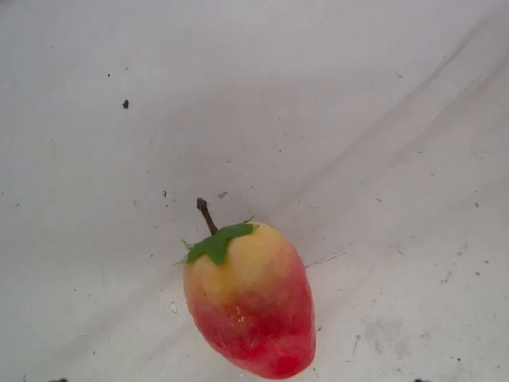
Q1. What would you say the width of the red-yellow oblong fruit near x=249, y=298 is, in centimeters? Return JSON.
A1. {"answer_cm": 5}

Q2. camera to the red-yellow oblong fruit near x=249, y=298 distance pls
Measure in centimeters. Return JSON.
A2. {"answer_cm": 15}

